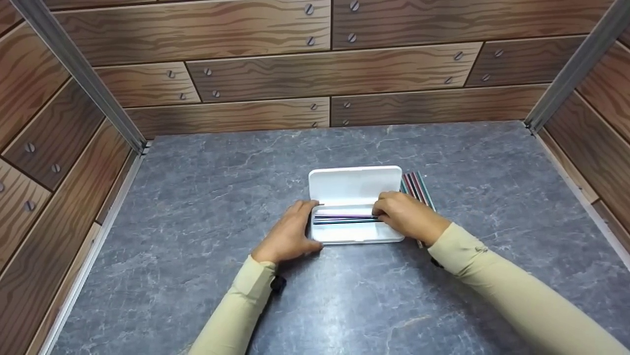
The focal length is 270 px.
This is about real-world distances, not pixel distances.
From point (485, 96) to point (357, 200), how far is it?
0.48 m

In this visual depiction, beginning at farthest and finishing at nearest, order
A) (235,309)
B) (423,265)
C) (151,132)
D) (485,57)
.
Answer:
1. (151,132)
2. (485,57)
3. (423,265)
4. (235,309)

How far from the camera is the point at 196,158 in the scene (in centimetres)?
76.4

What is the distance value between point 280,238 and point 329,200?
0.17m

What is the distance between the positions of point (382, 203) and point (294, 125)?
0.38m

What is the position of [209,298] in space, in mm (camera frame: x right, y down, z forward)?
(-190, 252, 532)

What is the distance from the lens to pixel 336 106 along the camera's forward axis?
75.4 cm

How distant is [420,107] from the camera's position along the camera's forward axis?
760 mm

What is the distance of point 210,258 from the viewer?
22.90 inches

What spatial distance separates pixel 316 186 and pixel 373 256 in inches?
7.56

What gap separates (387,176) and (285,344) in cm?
38.4

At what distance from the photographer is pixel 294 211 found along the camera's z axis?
1.843 feet

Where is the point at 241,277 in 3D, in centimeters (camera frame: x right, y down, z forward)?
(-10.7, 17.8, 45.2)

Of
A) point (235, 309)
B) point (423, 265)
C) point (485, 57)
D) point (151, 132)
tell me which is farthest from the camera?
point (151, 132)

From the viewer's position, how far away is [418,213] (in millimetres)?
490

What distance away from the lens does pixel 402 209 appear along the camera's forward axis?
500mm

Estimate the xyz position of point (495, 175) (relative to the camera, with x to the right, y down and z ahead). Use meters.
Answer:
(0.473, 0.009, 0.664)

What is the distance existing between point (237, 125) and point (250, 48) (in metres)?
0.25

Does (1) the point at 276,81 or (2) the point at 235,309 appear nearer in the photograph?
(2) the point at 235,309

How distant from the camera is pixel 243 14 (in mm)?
567

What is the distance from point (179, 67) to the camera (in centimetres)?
65.9

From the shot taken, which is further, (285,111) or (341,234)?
(285,111)
